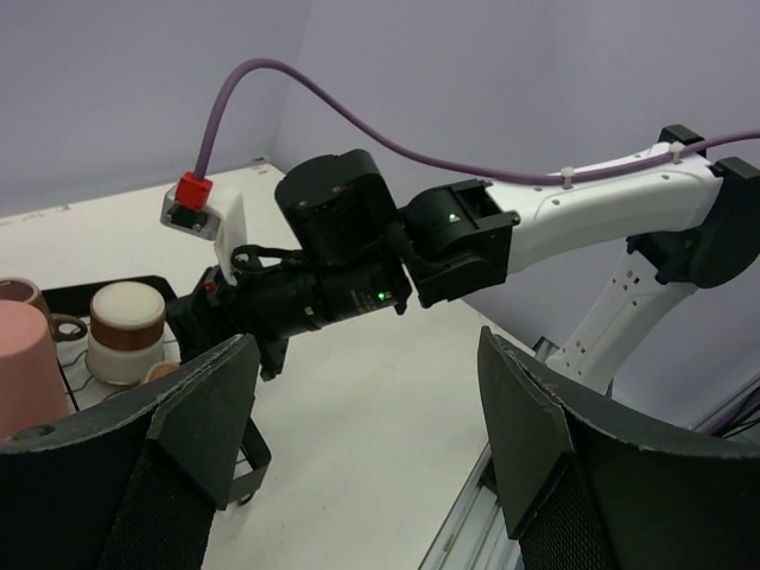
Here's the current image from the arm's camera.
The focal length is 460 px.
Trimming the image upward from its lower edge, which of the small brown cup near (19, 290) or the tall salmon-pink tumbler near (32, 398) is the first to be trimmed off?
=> The tall salmon-pink tumbler
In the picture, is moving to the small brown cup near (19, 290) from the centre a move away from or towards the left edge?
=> Towards
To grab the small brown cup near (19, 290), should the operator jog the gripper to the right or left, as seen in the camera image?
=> Left
